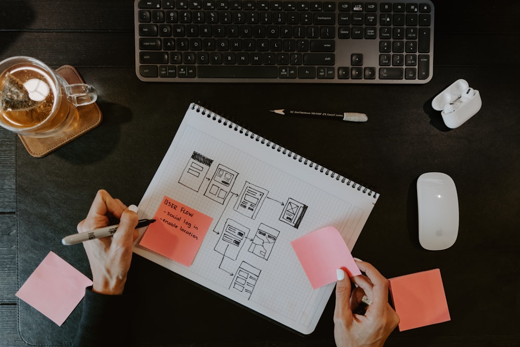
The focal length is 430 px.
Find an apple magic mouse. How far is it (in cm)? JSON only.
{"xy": [437, 210], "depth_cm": 61.6}
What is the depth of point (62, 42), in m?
0.615
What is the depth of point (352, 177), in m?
0.633
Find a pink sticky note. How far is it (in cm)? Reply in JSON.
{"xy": [54, 288], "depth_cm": 61.3}
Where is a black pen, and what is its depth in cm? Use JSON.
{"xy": [99, 233], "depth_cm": 55.7}
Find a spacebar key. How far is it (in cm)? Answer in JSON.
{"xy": [237, 72], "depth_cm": 61.0}
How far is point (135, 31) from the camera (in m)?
0.597
